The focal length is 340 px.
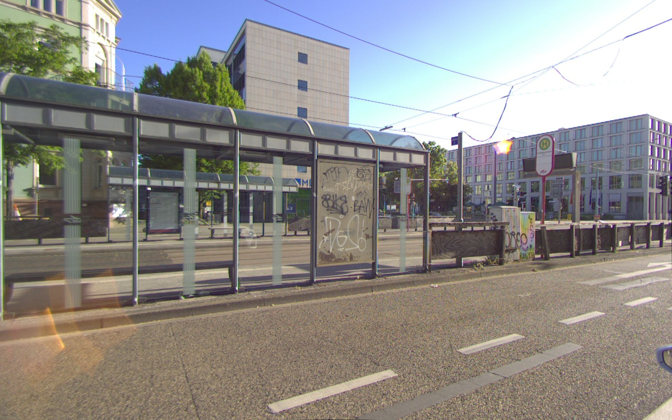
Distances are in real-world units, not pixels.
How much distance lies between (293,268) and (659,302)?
21.1 ft

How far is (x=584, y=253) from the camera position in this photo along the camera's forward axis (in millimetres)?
10610

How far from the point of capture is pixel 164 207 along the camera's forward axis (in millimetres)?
15332

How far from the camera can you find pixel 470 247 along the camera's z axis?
8.35m

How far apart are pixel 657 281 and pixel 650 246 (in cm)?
770

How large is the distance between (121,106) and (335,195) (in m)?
3.51

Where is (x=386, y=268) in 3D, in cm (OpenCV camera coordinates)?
(102, 116, 735)

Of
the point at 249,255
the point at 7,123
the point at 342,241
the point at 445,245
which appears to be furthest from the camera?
the point at 249,255

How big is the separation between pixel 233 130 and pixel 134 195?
169 centimetres

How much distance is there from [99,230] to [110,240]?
1.23 meters

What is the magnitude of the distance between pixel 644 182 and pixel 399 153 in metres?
98.4

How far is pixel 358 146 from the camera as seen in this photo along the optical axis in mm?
6620

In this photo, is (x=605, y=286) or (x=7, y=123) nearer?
(x=7, y=123)

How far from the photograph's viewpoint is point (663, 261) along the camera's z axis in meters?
10.0

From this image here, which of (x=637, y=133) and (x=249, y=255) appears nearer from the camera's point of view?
(x=249, y=255)

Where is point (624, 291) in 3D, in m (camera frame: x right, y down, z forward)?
(5.19, 1.38, 6.27)

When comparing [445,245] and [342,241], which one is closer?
[342,241]

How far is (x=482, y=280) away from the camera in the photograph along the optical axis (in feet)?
23.0

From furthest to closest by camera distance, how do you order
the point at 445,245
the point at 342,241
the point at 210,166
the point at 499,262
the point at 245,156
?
1. the point at 210,166
2. the point at 499,262
3. the point at 445,245
4. the point at 245,156
5. the point at 342,241

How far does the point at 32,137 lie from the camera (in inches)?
213

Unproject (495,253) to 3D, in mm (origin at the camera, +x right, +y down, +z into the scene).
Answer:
(4109, 1047, 9049)

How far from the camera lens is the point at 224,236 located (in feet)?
50.9

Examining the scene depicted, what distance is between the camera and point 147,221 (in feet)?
48.8
